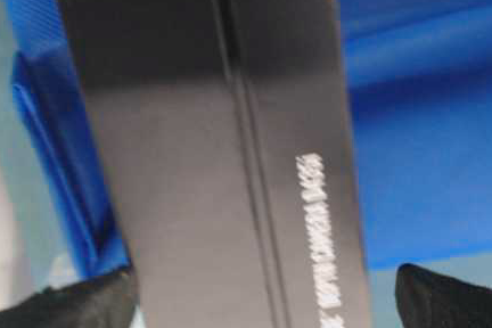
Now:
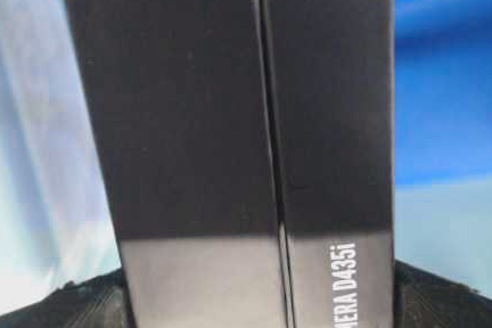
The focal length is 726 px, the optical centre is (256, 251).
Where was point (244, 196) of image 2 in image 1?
out of view
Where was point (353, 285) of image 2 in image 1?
moved
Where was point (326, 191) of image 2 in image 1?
out of view
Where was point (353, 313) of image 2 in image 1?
moved
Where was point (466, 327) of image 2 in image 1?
on the gripper
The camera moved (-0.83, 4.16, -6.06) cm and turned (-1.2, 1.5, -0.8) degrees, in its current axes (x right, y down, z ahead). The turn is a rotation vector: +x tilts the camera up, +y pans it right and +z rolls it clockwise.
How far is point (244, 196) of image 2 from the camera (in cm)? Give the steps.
Match in image 1: out of view, so can't triangulate
Estimated depth ≈ 13.2 cm
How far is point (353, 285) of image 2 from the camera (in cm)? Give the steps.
Match in image 1: it moved, so can't triangulate
Estimated depth ≈ 14.1 cm
